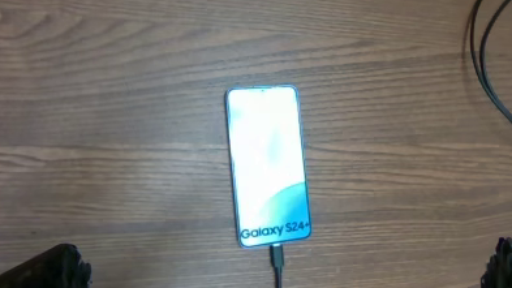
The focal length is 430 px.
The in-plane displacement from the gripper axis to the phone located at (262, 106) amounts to 1 inch to the left and 4 inches down.
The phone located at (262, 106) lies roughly 13 inches from the fingertips.
